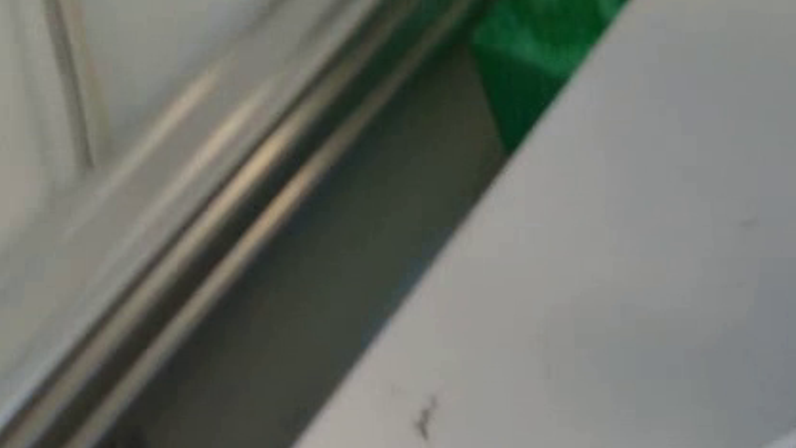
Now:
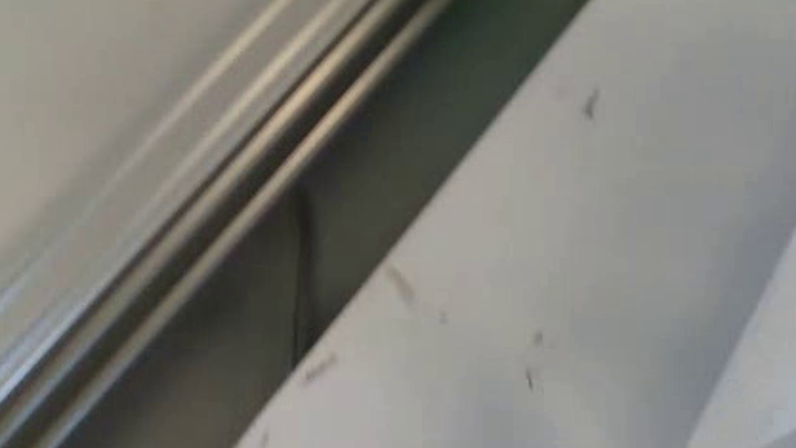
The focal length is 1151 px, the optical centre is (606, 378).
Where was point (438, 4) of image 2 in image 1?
[270, 238]
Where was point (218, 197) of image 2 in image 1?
out of view
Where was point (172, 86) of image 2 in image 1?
out of view
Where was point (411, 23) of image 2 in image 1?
[234, 264]
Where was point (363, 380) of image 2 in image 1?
out of view
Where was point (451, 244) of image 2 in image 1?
out of view
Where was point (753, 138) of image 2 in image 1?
out of view
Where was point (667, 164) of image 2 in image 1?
out of view
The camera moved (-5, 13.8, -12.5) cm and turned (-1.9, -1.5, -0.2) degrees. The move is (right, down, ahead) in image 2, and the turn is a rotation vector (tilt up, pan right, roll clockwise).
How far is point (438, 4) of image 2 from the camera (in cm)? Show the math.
Match in image 1: (270, 238)
Lens distortion: small
Corrected for the turn = (270, 238) rotated by (1.9, 1.5, 0.2) degrees = (302, 199)
Disparity in y = 199 − 4 = 195 px
Pixels from centre = 199 − 378 = -179 px
Depth = (focal length × move down − pixels from centre × move ahead) / disparity = (1151 × 13.8 − (-179) × (-12.5)) / 195 = (15883.8 − 2237.5) / 195 = 13646.3 / 195 = 70.0 cm
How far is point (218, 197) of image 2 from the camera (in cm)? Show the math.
Match in image 1: out of view, so can't triangulate
Depth by eye ≈ 61.8 cm
